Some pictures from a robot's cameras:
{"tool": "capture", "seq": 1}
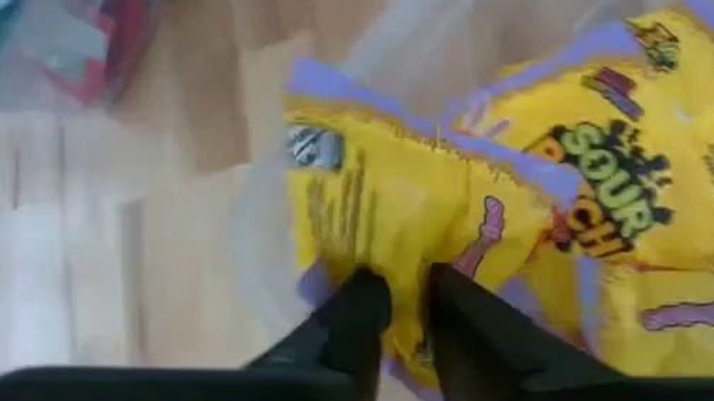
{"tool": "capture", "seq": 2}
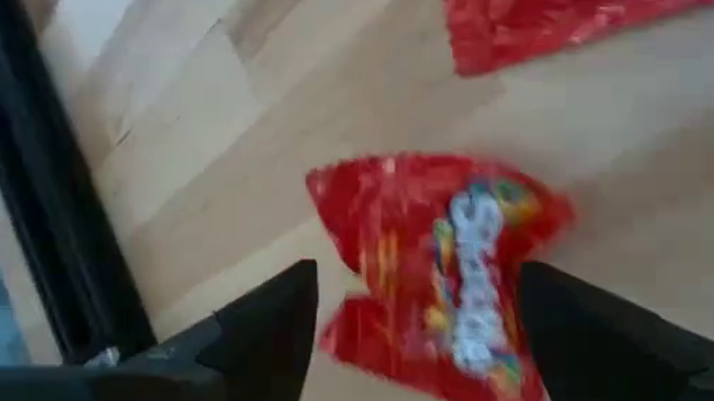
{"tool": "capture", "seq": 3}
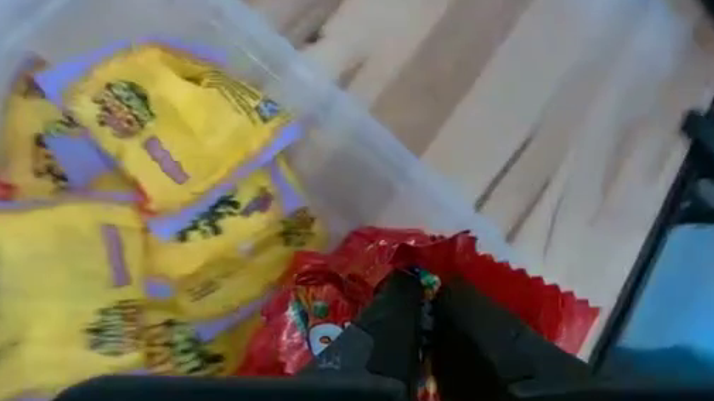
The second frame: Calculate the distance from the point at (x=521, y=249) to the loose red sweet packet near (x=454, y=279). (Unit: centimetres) 2.0 cm
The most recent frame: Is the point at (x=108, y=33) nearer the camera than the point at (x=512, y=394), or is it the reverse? the point at (x=512, y=394)
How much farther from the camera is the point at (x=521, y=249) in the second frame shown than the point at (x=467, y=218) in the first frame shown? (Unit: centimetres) 2.0 cm
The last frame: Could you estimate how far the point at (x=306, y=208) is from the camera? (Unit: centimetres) 25.9 cm
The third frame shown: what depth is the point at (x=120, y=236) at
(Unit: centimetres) 20.0 cm
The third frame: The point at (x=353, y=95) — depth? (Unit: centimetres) 29.7 cm
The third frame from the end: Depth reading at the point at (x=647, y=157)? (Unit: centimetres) 11.7 cm
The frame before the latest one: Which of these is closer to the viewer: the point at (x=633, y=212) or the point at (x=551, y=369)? the point at (x=551, y=369)
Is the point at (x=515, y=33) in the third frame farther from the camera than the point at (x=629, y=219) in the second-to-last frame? yes
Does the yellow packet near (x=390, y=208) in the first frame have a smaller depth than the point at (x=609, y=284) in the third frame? yes
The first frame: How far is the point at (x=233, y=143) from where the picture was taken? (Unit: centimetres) 25.7 cm
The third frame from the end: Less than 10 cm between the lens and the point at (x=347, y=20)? no
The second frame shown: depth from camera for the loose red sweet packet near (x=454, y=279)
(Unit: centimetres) 13.0 cm
